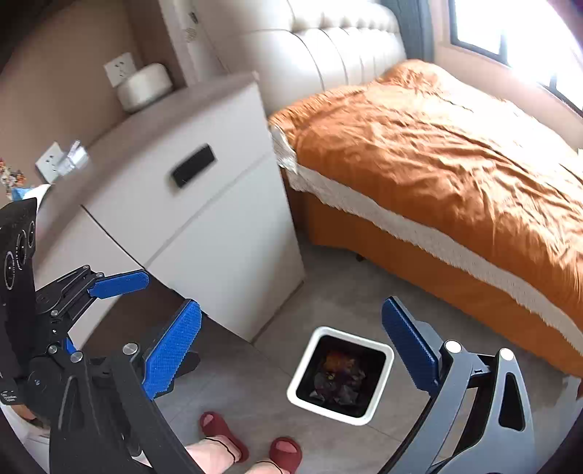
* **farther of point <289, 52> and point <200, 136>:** Point <289, 52>
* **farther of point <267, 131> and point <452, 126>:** Point <452, 126>
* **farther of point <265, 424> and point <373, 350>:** Point <265, 424>
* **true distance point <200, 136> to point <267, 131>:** 144 millimeters
